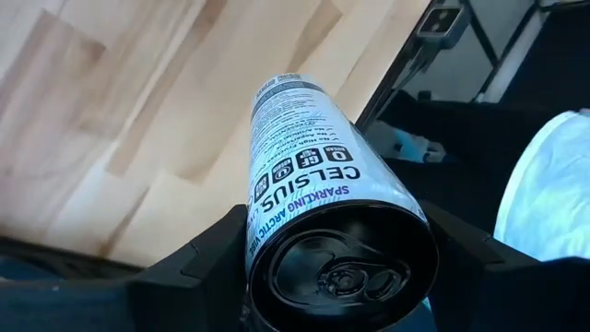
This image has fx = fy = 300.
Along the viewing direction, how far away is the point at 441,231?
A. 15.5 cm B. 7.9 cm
B
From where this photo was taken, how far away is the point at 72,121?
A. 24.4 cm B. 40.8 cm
A
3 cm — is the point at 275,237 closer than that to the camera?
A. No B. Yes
A
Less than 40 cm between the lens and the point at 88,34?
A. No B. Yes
B
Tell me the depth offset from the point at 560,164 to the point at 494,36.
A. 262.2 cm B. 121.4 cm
B
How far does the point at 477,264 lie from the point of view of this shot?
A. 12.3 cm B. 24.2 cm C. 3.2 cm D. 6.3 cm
D
